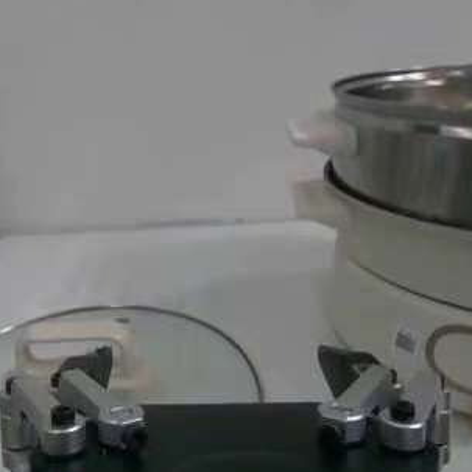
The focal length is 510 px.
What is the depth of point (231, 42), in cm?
65.6
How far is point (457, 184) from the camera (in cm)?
30.7
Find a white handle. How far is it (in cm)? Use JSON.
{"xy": [321, 134], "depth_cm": 38.0}
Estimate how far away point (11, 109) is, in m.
0.694
